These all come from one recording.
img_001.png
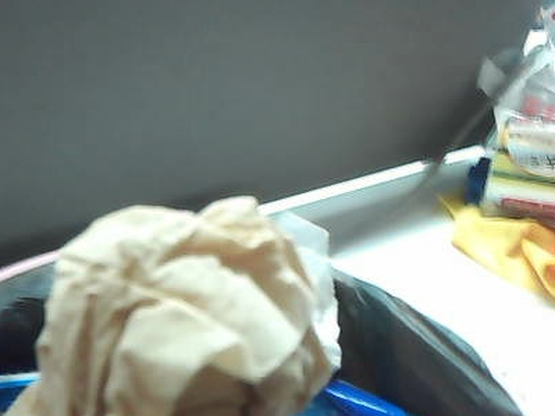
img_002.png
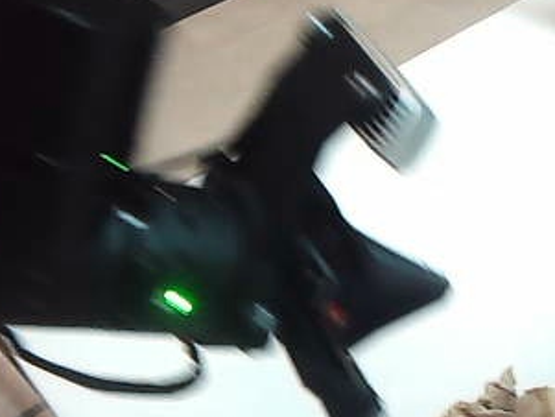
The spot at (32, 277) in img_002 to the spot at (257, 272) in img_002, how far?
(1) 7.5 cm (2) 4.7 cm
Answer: (1) 7.5 cm
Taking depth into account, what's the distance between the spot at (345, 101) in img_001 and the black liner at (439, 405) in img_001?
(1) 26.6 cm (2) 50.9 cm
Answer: (2) 50.9 cm
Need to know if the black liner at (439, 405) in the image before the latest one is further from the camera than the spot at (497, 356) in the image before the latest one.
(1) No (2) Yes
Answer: (1) No
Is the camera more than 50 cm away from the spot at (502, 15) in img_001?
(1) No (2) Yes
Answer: (2) Yes
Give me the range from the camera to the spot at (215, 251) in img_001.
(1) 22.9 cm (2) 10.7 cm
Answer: (2) 10.7 cm
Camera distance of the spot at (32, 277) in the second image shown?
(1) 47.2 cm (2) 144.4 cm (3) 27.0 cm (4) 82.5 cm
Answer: (3) 27.0 cm
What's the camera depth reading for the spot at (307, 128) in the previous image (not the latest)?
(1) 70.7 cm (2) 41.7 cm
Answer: (1) 70.7 cm
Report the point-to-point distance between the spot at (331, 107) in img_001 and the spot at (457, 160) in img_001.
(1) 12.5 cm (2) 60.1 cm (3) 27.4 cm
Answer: (3) 27.4 cm
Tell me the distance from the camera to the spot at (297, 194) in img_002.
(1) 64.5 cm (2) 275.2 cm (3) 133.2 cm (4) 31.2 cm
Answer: (4) 31.2 cm
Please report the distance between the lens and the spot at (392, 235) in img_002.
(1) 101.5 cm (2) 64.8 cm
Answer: (2) 64.8 cm
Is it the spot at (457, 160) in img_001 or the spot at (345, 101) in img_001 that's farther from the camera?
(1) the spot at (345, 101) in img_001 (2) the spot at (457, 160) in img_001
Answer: (2) the spot at (457, 160) in img_001
